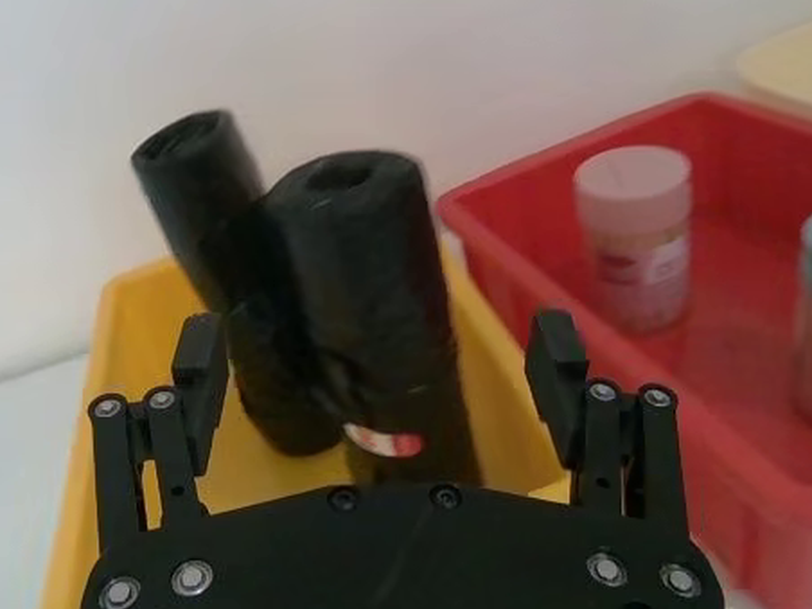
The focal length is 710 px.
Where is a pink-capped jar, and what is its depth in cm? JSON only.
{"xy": [633, 191], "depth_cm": 32.8}
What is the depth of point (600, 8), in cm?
45.2
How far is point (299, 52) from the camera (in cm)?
40.5
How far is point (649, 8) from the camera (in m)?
0.463
